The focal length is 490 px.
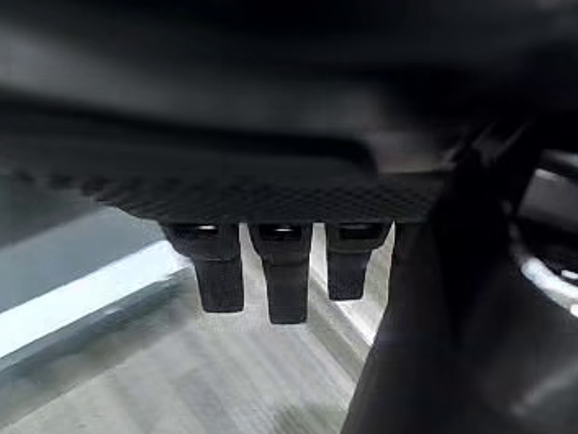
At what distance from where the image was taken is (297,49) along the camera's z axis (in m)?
0.065

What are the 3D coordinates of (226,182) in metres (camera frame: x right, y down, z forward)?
(-0.010, -0.005, 0.083)

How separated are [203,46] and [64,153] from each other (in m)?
0.025

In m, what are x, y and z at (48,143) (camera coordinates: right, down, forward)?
(-0.032, -0.010, 0.074)

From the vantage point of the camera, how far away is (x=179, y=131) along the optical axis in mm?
70

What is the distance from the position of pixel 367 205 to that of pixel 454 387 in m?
0.039

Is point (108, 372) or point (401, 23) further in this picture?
point (108, 372)

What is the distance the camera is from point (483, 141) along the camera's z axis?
6.8 cm

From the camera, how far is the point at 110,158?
0.246 ft

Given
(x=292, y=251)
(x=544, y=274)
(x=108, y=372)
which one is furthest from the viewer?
(x=108, y=372)

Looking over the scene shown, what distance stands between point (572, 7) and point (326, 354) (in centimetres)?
56.2

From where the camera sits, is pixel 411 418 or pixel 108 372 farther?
pixel 108 372

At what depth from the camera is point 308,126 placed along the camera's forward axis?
6.7cm

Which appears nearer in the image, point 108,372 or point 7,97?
point 7,97

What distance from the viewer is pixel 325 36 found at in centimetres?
6.4

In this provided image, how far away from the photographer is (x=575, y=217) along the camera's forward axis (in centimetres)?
6.2

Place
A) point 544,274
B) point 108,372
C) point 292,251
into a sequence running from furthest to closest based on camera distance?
point 108,372 → point 292,251 → point 544,274

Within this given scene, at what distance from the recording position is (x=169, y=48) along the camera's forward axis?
6.8 cm

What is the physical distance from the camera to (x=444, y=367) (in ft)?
0.223

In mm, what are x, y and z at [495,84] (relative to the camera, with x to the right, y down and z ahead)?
(26, -17, 63)

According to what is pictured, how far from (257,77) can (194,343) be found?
553mm

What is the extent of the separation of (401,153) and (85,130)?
1.68 inches
